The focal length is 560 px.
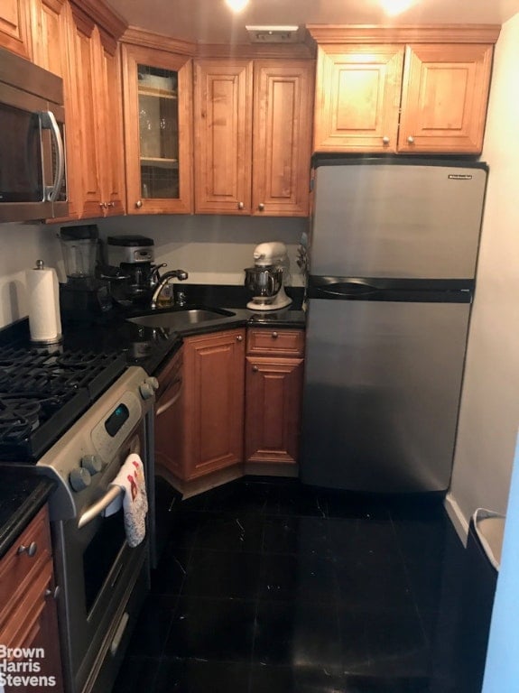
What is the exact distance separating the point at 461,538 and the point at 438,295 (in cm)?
113

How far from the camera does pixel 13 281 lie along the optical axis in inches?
90.0

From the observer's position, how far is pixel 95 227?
2.92 metres

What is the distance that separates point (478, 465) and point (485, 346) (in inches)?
20.6

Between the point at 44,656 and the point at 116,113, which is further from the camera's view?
the point at 116,113

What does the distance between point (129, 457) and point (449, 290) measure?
1.69 m

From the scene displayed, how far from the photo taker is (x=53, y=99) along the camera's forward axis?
170 cm

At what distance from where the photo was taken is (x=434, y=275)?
2617 millimetres

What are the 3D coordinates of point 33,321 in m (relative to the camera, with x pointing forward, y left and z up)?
(2.20, 0.89, 0.10)

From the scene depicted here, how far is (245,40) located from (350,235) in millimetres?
1079

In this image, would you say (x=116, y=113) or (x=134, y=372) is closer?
(x=134, y=372)

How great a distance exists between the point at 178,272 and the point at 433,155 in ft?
4.62

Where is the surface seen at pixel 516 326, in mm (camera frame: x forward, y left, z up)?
(2145, -983, 78)

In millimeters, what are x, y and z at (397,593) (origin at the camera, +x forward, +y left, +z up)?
(2213, -544, -973)

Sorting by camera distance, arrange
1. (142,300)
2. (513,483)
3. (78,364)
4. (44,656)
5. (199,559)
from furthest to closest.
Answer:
(142,300) → (199,559) → (78,364) → (44,656) → (513,483)

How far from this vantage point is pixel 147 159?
281 cm

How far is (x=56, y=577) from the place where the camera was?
51.6 inches

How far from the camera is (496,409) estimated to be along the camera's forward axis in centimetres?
231

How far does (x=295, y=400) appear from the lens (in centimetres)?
292

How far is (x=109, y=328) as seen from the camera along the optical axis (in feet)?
8.36

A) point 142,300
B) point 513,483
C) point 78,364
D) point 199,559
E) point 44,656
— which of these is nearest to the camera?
point 513,483

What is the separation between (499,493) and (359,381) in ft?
2.61

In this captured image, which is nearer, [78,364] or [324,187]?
[78,364]
